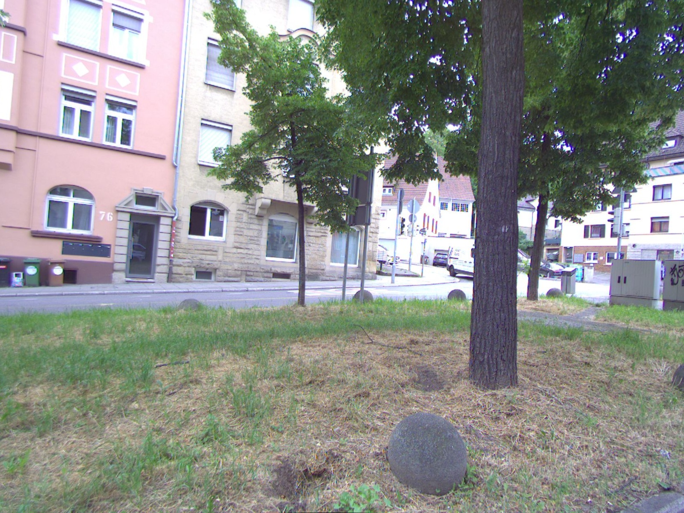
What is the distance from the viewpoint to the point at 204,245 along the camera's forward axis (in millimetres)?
17300

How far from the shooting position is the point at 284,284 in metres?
16.7

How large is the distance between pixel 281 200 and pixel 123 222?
640 cm

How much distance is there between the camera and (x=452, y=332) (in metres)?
6.06

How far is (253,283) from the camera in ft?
54.0

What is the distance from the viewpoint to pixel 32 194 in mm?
14270

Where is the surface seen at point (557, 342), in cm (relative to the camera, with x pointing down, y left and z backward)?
(115, -298, -590)

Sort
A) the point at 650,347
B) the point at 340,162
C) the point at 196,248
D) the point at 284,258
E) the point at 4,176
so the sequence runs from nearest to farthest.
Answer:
1. the point at 650,347
2. the point at 340,162
3. the point at 4,176
4. the point at 196,248
5. the point at 284,258

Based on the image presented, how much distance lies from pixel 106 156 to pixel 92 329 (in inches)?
484

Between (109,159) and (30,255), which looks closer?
(30,255)

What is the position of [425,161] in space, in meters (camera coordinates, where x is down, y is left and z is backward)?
(-1.28, -1.16, -5.92)

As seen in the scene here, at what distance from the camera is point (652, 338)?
6614mm

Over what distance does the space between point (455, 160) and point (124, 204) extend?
13638mm

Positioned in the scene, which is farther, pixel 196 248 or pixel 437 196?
pixel 437 196

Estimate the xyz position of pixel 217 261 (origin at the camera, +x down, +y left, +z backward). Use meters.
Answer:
(0.20, 5.25, -17.60)

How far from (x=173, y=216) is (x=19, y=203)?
499cm

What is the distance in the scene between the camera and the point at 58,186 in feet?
49.6

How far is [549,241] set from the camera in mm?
57164

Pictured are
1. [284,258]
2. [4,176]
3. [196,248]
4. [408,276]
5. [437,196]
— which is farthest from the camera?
[437,196]

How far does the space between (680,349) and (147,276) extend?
16126mm

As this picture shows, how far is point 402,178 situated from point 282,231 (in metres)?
13.9

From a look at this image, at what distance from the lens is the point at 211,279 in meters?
17.4
